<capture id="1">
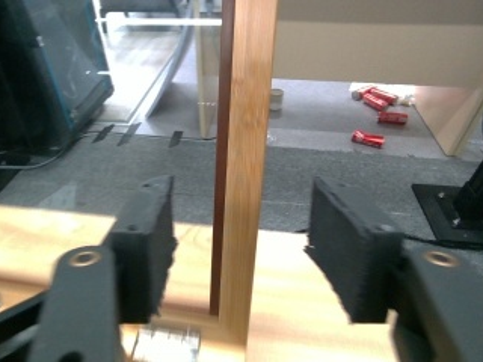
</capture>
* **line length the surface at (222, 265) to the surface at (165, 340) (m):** 0.06
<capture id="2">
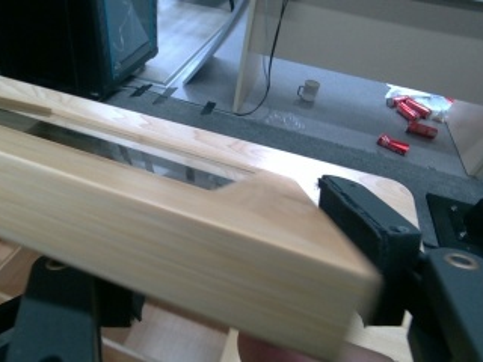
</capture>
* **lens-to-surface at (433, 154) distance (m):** 1.73
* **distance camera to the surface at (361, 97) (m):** 2.07
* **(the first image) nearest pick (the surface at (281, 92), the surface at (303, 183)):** surface at (303, 183)
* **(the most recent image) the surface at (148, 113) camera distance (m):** 1.62
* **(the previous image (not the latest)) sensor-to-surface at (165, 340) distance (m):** 0.19
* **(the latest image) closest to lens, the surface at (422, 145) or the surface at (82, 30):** surface at (82, 30)
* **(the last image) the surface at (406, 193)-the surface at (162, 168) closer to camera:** surface at (162, 168)
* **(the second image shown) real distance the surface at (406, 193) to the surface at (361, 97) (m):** 1.83
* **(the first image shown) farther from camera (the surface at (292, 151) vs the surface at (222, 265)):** surface at (292, 151)
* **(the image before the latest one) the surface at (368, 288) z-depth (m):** 0.08
